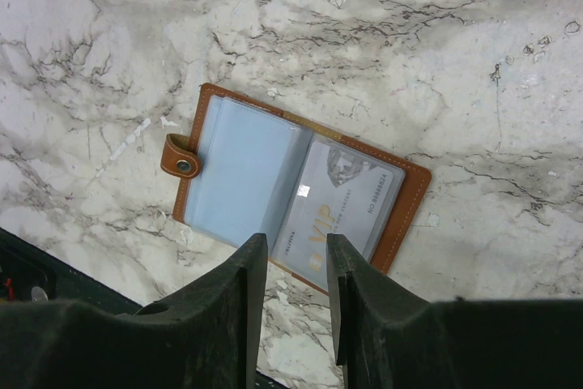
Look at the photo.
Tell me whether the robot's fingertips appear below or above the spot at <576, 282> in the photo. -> above
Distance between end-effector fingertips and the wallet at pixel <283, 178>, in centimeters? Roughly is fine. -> approximately 8 centimeters
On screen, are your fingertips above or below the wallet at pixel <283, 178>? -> below
